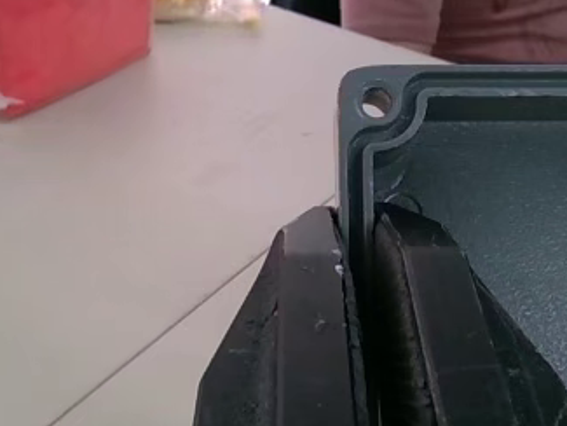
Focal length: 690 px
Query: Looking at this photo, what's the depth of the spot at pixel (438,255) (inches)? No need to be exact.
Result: 3 inches
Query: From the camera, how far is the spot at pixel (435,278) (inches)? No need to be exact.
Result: 3 inches
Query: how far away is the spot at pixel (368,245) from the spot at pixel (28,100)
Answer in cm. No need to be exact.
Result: 43 centimetres
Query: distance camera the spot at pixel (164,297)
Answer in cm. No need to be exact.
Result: 36 centimetres
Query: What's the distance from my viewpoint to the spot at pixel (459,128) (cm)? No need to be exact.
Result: 10 centimetres
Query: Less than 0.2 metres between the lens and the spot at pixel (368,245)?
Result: yes
